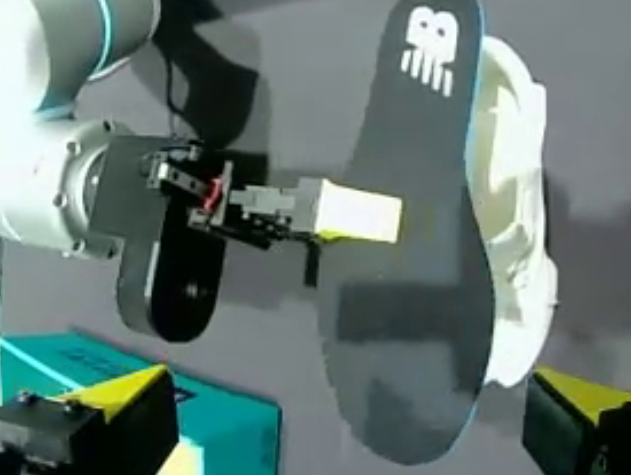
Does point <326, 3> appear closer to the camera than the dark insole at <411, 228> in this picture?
No.
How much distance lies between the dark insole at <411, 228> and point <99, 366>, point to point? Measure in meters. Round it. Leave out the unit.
0.47
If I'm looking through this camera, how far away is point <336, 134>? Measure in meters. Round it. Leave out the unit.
0.50
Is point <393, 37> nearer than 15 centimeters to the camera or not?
No.
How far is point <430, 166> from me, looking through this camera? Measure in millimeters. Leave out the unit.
232
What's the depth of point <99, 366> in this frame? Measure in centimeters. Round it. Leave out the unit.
54
